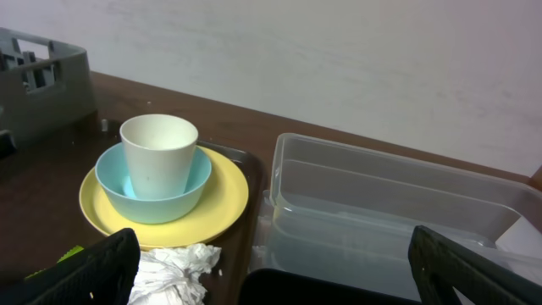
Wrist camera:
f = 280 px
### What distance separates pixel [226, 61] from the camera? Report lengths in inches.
22.5 in.

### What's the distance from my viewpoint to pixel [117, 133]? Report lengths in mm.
420 mm.

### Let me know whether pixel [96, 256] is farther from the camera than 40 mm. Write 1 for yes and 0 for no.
1

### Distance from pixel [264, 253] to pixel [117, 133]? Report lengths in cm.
29.8 cm.

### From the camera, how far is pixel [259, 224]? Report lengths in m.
0.317 m.

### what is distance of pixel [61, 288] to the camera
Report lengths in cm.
6.4 cm.

